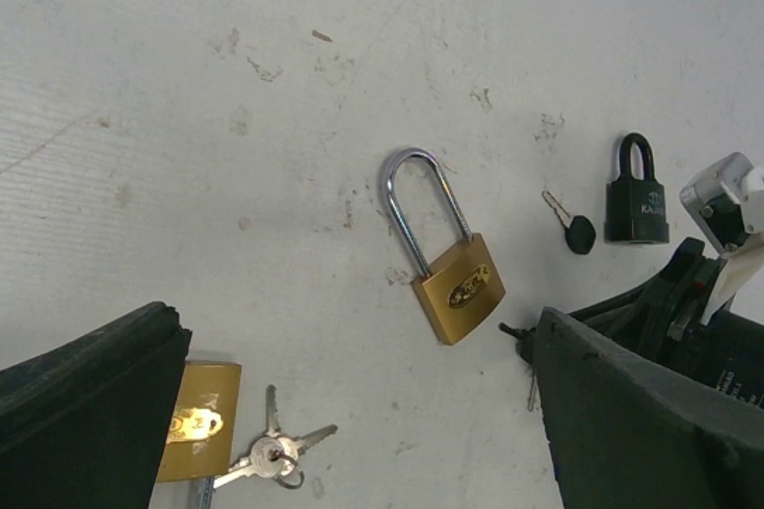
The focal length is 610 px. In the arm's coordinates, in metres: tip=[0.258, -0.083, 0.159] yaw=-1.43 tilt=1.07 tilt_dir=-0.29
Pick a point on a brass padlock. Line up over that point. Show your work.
Brass padlock: at (458, 281)
Where the gripper would land: (158, 291)
Offset right in the picture ~ 0.171 m
Offset up in the picture ~ 0.003 m
Picture right, in the arm's axes = (cos(yaw), sin(yaw)) = (cos(-1.43), sin(-1.43)) = (0.140, -0.990)
Picture up, in the arm's axes = (-sin(yaw), cos(yaw)) = (0.990, 0.140)
Move = offset right * picture right + offset up * picture up = 0.171 * (0.140, -0.990) + 0.003 * (0.990, 0.140) = (0.027, -0.169) m
Target = tip + move = (0.258, -0.083) + (0.027, -0.169) = (0.285, -0.252) m
Distance to move = sqrt(0.027**2 + (-0.169)**2) = 0.171 m
Lined up before moving (within 0.02 m)? 0.171 >= 0.02, so no
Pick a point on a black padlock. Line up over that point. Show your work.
Black padlock: at (636, 203)
Where the gripper would land: (158, 291)
Offset right in the picture ~ 0.351 m
Offset up in the picture ~ 0.062 m
Picture right, in the arm's axes = (cos(yaw), sin(yaw)) = (cos(-1.43), sin(-1.43)) = (0.140, -0.990)
Picture up, in the arm's axes = (-sin(yaw), cos(yaw)) = (0.990, 0.140)
Move = offset right * picture right + offset up * picture up = 0.351 * (0.140, -0.990) + 0.062 * (0.990, 0.140) = (0.111, -0.339) m
Target = tip + move = (0.258, -0.083) + (0.111, -0.339) = (0.369, -0.422) m
Distance to move = sqrt(0.111**2 + (-0.339)**2) = 0.357 m
Lined up before moving (within 0.02 m)? 0.357 >= 0.02, so no
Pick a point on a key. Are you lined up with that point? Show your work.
Key: at (577, 228)
Where the gripper would land: (158, 291)
Offset right in the picture ~ 0.303 m
Offset up in the picture ~ 0.042 m
Picture right, in the arm's axes = (cos(yaw), sin(yaw)) = (cos(-1.43), sin(-1.43)) = (0.140, -0.990)
Picture up, in the arm's axes = (-sin(yaw), cos(yaw)) = (0.990, 0.140)
Move = offset right * picture right + offset up * picture up = 0.303 * (0.140, -0.990) + 0.042 * (0.990, 0.140) = (0.084, -0.294) m
Target = tip + move = (0.258, -0.083) + (0.084, -0.294) = (0.342, -0.377) m
Distance to move = sqrt(0.084**2 + (-0.294)**2) = 0.306 m
Lined up (within 0.02 m)? 0.306 >= 0.02, so no
